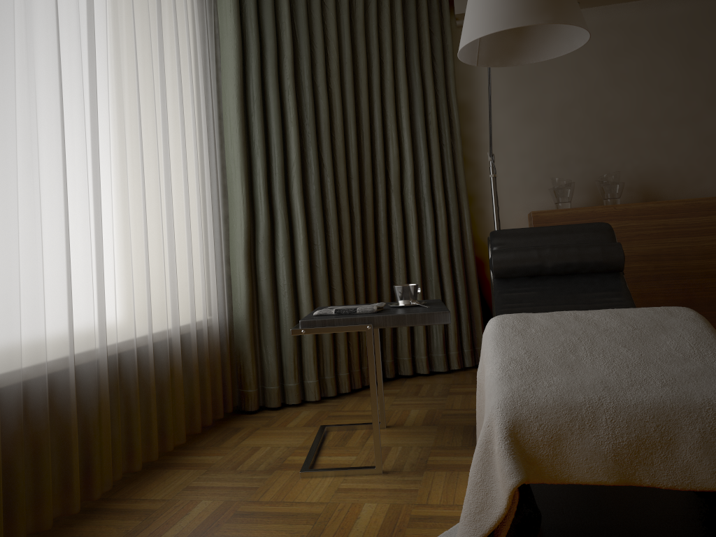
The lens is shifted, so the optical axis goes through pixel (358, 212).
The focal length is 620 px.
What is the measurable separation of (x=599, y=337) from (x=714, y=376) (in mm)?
291

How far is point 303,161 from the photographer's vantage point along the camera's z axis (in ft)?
10.6

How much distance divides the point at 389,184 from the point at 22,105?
84.2 inches

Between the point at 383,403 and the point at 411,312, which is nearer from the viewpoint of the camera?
the point at 411,312

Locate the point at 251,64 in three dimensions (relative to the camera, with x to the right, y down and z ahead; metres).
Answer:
(-0.53, -0.74, 3.09)

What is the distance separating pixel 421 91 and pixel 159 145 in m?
1.75

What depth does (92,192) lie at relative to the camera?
202cm

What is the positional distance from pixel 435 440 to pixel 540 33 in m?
1.60

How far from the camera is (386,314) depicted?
6.90ft

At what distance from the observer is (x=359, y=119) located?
348cm

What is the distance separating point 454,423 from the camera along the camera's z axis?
2.57 meters

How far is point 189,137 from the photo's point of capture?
108 inches

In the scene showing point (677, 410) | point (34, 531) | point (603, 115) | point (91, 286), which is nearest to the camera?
point (677, 410)

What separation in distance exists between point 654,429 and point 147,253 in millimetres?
1733

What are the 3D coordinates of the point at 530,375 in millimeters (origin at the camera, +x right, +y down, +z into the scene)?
(431, 408, 1545)

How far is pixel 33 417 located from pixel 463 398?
1924 millimetres

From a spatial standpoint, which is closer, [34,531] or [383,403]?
[34,531]

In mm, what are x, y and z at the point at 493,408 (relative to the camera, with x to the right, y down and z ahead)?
(328, 472, 1488)

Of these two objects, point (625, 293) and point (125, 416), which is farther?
point (625, 293)

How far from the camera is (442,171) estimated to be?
3.75 metres

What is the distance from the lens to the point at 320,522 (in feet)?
5.61

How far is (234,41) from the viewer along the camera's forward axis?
3040 millimetres

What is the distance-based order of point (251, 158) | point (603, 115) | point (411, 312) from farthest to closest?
point (603, 115) > point (251, 158) > point (411, 312)
